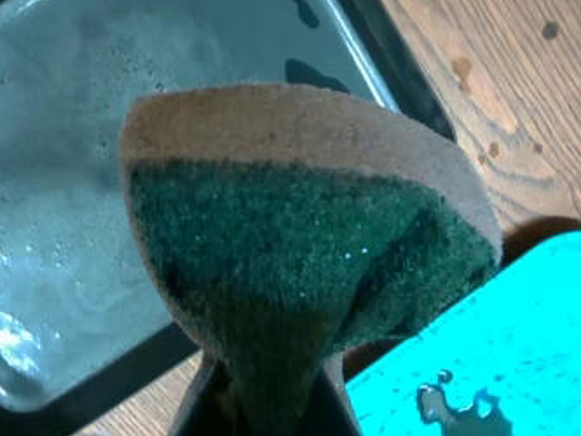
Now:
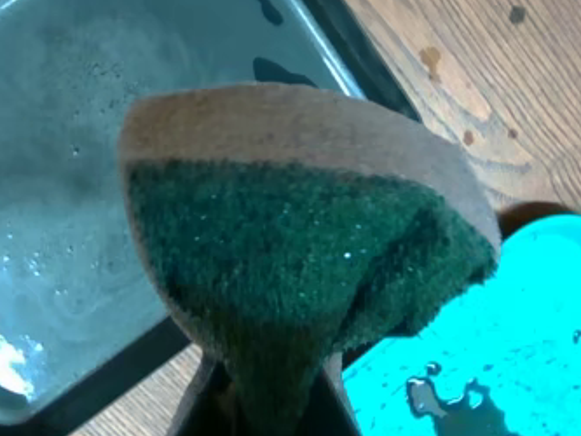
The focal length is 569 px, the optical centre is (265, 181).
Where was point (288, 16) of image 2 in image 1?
[325, 20]
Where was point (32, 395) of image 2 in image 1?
[47, 383]
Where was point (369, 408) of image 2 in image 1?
[378, 413]
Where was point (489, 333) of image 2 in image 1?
[502, 345]
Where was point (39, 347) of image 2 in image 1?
[56, 336]
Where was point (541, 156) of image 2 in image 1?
[564, 171]
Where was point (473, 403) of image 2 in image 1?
[482, 412]
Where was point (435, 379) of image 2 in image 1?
[446, 387]
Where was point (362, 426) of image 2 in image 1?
[366, 429]
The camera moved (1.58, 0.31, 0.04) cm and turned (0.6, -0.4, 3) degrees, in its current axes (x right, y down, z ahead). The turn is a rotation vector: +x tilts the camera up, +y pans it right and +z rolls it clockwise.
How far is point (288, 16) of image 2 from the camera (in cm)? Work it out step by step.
In image 1: (325, 20)
Lens distortion: small
Corrected for the turn = (325, 20) rotated by (-0.6, 0.4, -3) degrees = (320, 23)
Shift in x = 320 − 288 = 32 px
Pixels from centre = 320 − 265 = 55 px
Depth = (focal length × move right − pixels from centre × move ahead) / shift = (569 × 1.58 − 55 × 0.04) / 32 = (899.02 − 2.2) / 32 = 896.82 / 32 = 28.0 cm
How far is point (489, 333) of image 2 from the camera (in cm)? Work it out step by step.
In image 1: (502, 345)
Lens distortion: small
Corrected for the turn = (502, 345) rotated by (-0.6, 0.4, -3) degrees = (516, 339)
Shift in x = 516 − 489 = 27 px
Pixels from centre = 516 − 265 = 251 px
Depth = (focal length × move right − pixels from centre × move ahead) / shift = (569 × 1.58 − 251 × 0.04) / 27 = (899.02 − 10.04) / 27 = 888.98 / 27 = 32.9 cm
